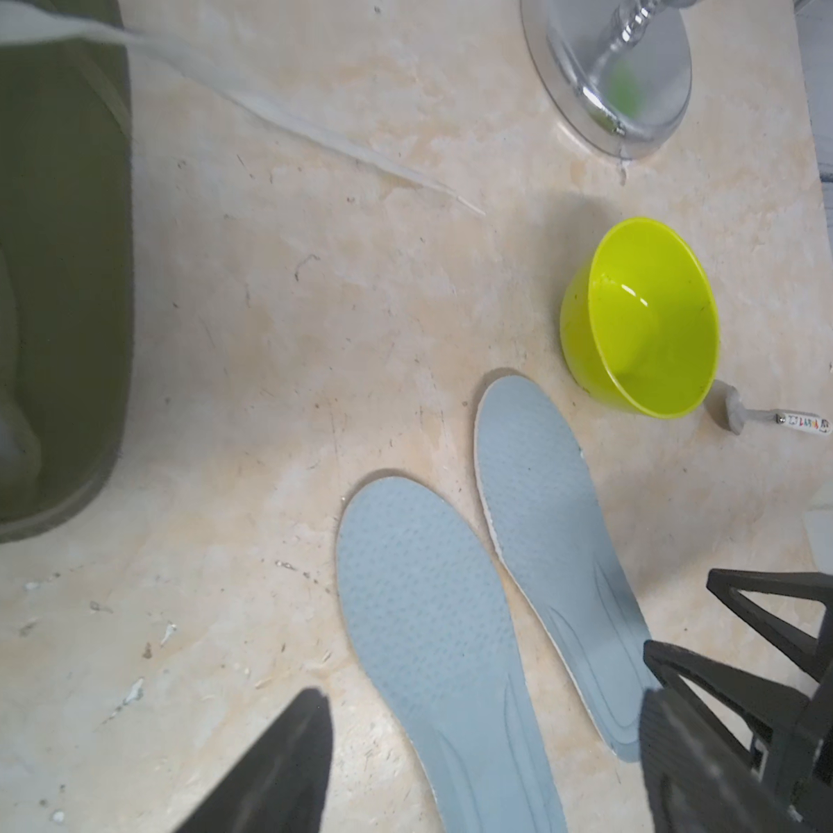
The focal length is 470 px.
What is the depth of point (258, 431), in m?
0.211
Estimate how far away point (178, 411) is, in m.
0.196
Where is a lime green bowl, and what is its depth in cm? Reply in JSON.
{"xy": [639, 325], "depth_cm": 32.0}
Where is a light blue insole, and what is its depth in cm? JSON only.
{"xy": [417, 579], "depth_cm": 23.8}
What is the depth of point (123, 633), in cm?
18.1
